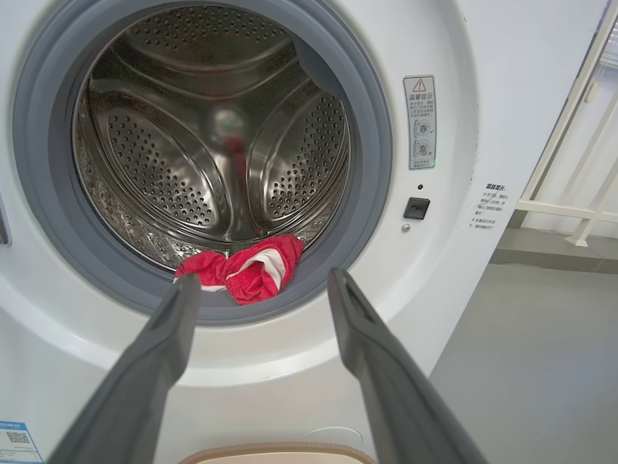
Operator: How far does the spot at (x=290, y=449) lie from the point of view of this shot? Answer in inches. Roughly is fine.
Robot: About 15 in from the camera.
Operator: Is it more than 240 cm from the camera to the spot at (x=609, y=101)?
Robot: no
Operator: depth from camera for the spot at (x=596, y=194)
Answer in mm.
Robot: Looks like 1293 mm.
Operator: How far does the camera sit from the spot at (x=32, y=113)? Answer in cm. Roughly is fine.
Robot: 21 cm, roughly.
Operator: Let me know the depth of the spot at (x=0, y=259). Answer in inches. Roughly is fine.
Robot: The depth is 10 in.
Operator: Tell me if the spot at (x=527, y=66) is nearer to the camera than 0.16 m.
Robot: no
